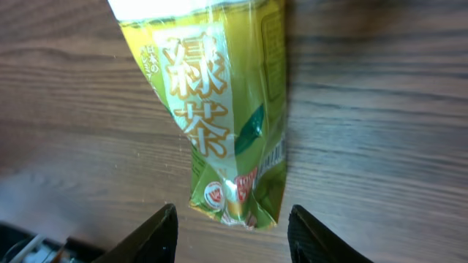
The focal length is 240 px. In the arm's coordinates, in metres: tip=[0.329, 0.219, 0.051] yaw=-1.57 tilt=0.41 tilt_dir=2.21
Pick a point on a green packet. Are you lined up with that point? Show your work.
Green packet: at (207, 47)
Spot straight below the gripper: (238, 199)
Gap right in the picture ≈ -0.014 m
Gap up in the picture ≈ 0.061 m
Picture right, in the arm's axes = (cos(yaw), sin(yaw)) = (cos(-1.57), sin(-1.57)) = (0.001, -1.000)
Picture up, in the arm's axes = (-sin(yaw), cos(yaw)) = (1.000, 0.001)
Move = gap right × picture right + gap up × picture up = -0.014 × (0.001, -1.000) + 0.061 × (1.000, 0.001) = (0.061, 0.014) m
Target = tip + move = (0.329, 0.219) + (0.061, 0.014) = (0.390, 0.233) m
Length of the move = √(0.061² + 0.014²) = 0.063 m
Lined up (within 0.02 m)? 0.063 ≥ 0.02, so no
